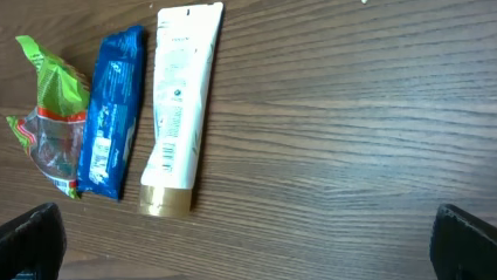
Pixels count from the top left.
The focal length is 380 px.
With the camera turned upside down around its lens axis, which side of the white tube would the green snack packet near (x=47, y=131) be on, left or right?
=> right
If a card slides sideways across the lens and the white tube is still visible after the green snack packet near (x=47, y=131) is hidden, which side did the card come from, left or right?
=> left
